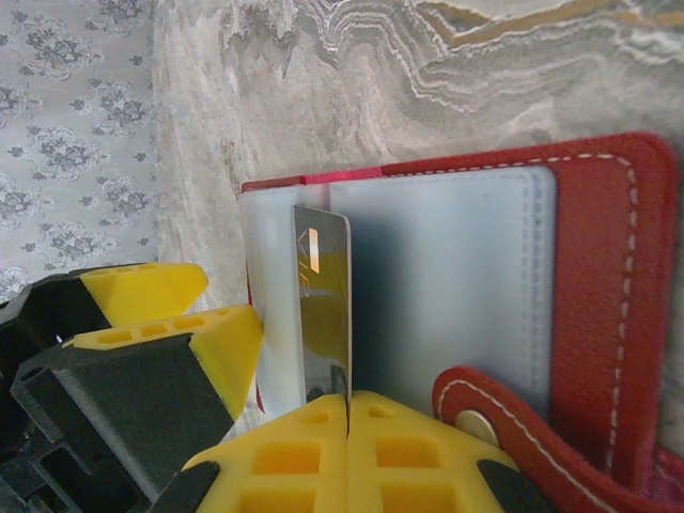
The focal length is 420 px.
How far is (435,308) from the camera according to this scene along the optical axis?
3.32 inches

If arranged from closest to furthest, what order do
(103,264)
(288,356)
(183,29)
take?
(288,356) < (183,29) < (103,264)

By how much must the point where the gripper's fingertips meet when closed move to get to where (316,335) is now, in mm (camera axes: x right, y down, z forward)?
(-8, -14, 21)

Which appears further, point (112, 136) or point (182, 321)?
point (112, 136)

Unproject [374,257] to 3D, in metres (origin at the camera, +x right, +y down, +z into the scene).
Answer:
(0.007, 0.000, 0.100)

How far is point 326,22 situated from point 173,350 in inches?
4.31

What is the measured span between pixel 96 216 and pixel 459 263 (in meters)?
0.58

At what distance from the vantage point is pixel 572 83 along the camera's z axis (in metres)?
0.06

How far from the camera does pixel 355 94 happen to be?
11.4 cm

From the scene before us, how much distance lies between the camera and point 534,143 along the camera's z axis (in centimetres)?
6.8

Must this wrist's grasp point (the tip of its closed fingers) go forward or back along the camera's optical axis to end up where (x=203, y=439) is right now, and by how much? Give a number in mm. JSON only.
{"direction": "forward", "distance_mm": 43}

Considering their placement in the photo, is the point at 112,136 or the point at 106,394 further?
the point at 112,136

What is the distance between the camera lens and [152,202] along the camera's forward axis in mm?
568

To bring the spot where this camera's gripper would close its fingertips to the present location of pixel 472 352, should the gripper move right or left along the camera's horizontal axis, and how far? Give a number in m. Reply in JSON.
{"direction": "right", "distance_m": 0.023}

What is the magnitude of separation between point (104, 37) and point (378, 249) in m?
0.54

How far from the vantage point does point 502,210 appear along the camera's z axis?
0.225 feet

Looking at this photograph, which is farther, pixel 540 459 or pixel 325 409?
pixel 325 409

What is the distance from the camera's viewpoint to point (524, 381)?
6.9 centimetres

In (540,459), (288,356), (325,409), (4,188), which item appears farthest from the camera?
(4,188)

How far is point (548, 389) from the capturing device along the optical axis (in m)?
0.07

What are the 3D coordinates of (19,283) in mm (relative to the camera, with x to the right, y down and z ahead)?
(-409, 34, 521)

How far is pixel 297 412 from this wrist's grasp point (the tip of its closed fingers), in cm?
1.6

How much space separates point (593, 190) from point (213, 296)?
260 millimetres

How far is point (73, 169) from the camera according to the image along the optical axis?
0.51m

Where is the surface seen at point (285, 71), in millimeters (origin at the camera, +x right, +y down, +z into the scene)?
(-21, -68, 152)

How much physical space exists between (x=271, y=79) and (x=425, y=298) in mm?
119

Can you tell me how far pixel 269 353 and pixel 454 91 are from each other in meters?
0.12
